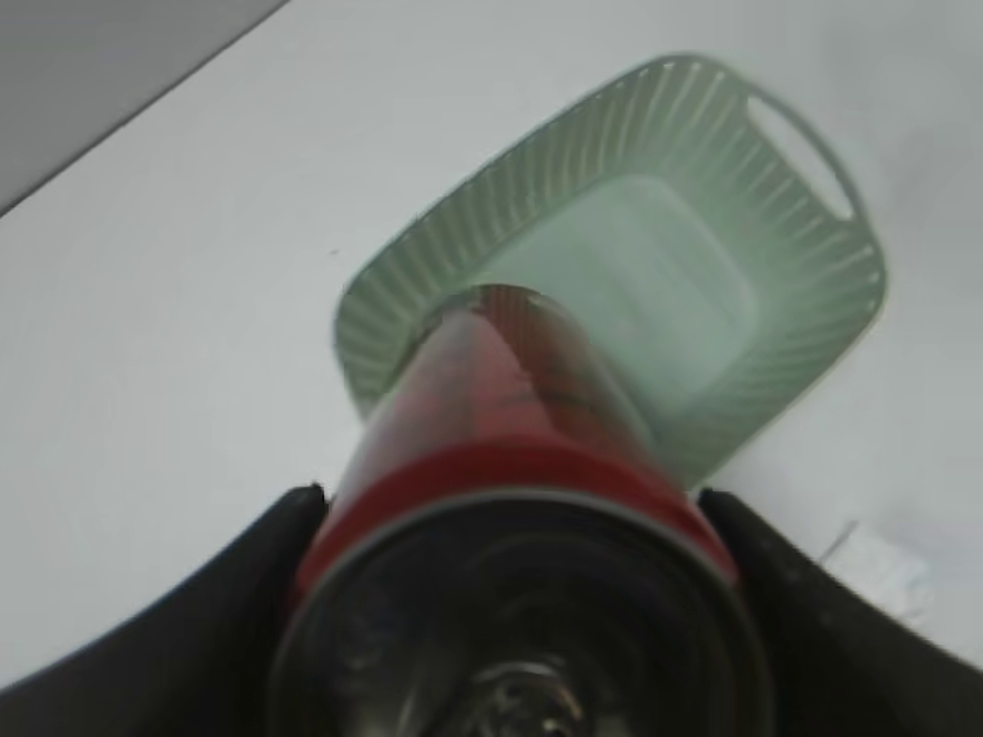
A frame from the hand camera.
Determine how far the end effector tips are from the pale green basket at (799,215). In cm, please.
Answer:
30.4 centimeters
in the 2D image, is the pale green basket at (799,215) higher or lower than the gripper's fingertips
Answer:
higher
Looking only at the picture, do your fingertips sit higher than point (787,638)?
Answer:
yes
